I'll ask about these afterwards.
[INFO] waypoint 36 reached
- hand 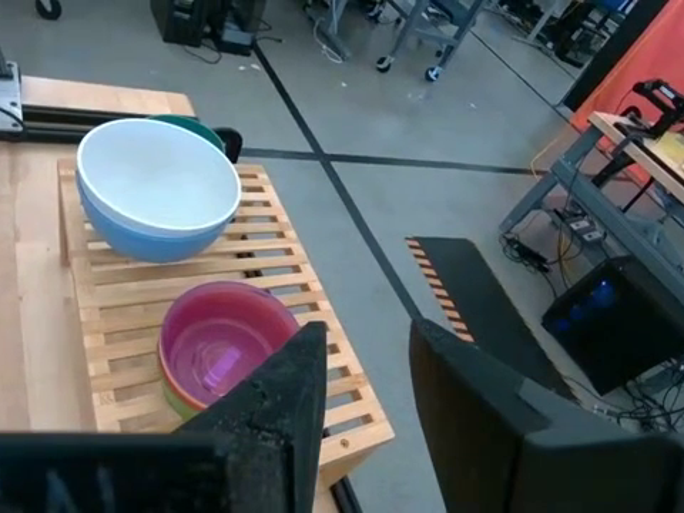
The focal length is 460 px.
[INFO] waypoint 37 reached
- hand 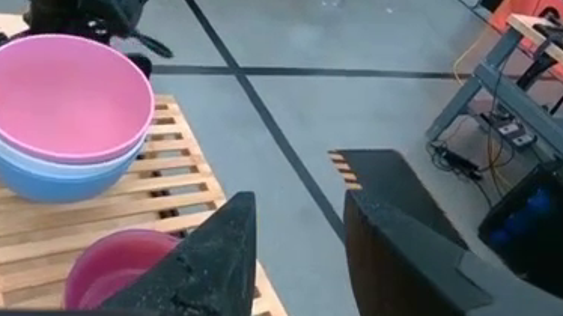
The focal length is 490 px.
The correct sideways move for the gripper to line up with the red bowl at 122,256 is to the left.
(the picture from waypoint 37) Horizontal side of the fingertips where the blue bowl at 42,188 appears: left
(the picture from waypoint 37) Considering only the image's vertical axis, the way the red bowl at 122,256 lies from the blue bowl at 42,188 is down.
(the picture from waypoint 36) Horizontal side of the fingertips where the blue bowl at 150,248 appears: left
